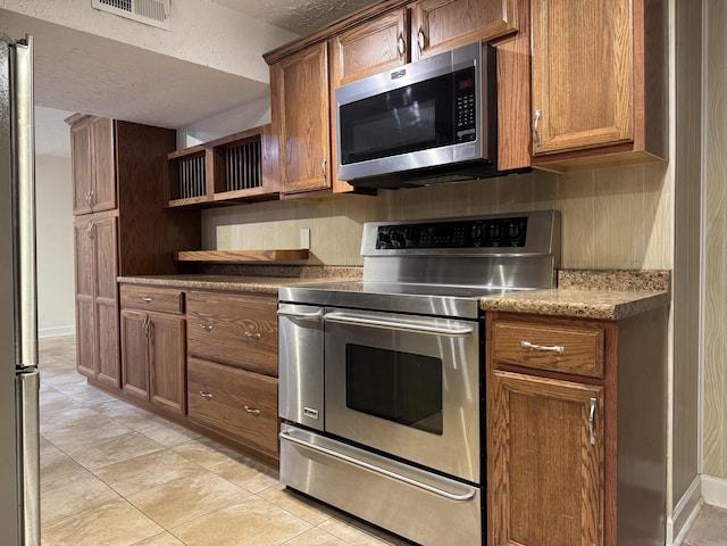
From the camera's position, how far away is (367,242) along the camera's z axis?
2.65 metres

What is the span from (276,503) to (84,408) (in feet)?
6.73

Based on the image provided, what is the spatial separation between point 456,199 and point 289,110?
98 cm

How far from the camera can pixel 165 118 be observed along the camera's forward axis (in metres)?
3.70

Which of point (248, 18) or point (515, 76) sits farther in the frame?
point (248, 18)

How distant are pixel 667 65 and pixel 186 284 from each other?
2.38 metres

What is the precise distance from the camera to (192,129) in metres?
3.85

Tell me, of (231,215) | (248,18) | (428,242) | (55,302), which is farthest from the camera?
(55,302)

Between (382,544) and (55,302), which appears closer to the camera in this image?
(382,544)

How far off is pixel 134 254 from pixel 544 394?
310 centimetres

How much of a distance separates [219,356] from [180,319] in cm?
44

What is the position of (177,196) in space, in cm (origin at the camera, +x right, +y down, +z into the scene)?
(-136, -56, 393)

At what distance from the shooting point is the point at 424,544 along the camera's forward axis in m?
1.82

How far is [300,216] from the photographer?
317cm

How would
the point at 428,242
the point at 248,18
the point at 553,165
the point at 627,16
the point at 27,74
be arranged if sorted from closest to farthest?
the point at 27,74, the point at 627,16, the point at 553,165, the point at 428,242, the point at 248,18

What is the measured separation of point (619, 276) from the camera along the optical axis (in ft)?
6.28

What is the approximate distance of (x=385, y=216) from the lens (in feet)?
8.79

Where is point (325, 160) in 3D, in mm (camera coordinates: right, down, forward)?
(-180, -531, 2547)

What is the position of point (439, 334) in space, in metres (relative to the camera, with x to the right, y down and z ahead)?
(0.24, 0.20, 1.73)

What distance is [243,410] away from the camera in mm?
2582

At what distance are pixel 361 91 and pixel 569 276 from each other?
1.14m

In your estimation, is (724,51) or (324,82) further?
(324,82)

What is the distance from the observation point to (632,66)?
1615 mm
